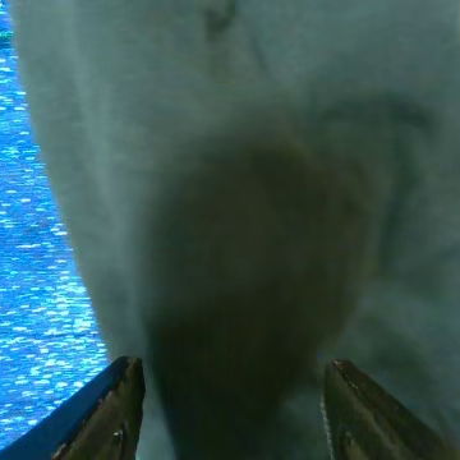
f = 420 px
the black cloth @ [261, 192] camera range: 0.124 m
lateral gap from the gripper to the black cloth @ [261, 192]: Right: 0.009 m
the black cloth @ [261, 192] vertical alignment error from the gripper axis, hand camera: Up: 0.029 m
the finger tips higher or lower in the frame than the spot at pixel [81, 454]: Higher
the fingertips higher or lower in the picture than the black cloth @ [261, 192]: Lower
